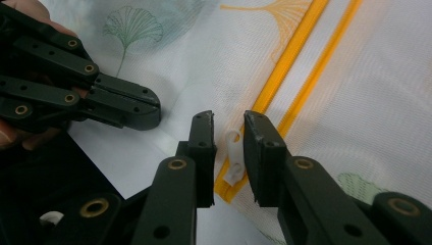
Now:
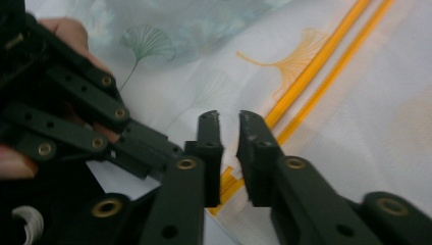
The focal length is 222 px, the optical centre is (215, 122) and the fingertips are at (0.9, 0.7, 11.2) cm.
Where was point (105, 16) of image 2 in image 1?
[83, 6]
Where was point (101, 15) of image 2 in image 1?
[79, 6]
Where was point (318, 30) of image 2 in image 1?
out of view
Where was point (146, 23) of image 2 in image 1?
[126, 5]
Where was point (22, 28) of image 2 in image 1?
out of view
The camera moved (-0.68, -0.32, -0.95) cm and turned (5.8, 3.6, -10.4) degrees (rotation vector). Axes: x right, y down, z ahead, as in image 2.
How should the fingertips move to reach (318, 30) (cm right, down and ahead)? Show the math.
Same point in image 1: out of view, so can't triangulate
Estimated depth ≈ 14.1 cm
Right of the camera = (x - centre x) × depth / focal length = (318 - 215) × 14.1 / 222 = 6.5 cm
Down from the camera = (y - centre y) × depth / focal length = (30 - 122) × 14.1 / 222 = -5.8 cm
Offset = (right, down, depth) - fingertips = (6.5, -5.8, 14.1) - (0.9, 0.7, 11.2) = (5.6, -6.5, 2.9) cm
Between the fingers? no
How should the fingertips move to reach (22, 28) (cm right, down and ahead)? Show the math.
Same point in image 1: out of view, so can't triangulate
Estimated depth ≈ 11.8 cm
Right of the camera = (x - centre x) × depth / focal length = (22 - 215) × 11.8 / 222 = -10.3 cm
Down from the camera = (y - centre y) × depth / focal length = (28 - 122) × 11.8 / 222 = -5.0 cm
Offset = (right, down, depth) - fingertips = (-10.3, -5.0, 11.8) - (0.9, 0.7, 11.2) = (-11.2, -5.7, 0.6) cm
Between the fingers? no
